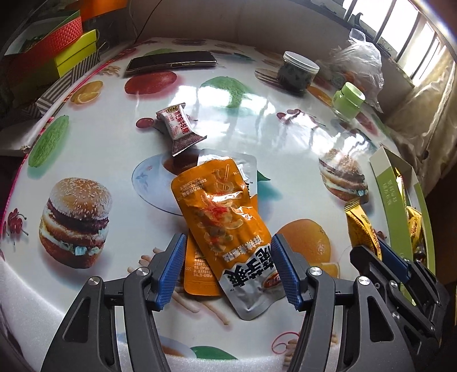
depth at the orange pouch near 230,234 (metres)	0.116
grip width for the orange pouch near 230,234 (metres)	0.049
